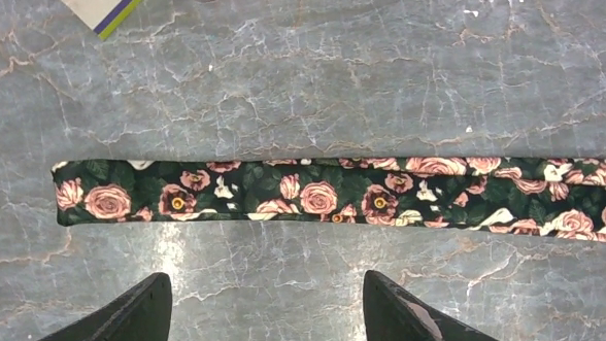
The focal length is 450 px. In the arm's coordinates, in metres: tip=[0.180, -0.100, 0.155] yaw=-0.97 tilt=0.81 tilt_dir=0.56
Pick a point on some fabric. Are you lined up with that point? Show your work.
Fabric: pixel (593, 200)
Spot straight below the gripper: (256, 240)
Offset right in the image ~ 0.224 m
Offset up in the image ~ 0.027 m
Image right, in the arm's axes = (cos(yaw), sin(yaw)) = (cos(-0.97), sin(-0.97)) = (0.565, -0.825)
Image up, in the arm's axes = (-sin(yaw), cos(yaw)) = (0.825, 0.565)
Move = offset right * image right + offset up * image up = 0.224 * (0.565, -0.825) + 0.027 * (0.825, 0.565) = (0.149, -0.170) m
New position = tip + move = (0.180, -0.100) + (0.149, -0.170) = (0.329, -0.270) m
Length of the move = sqrt(0.149**2 + (-0.170)**2) = 0.226 m
Lined up (within 0.02 m)? 0.226 >= 0.02, so no
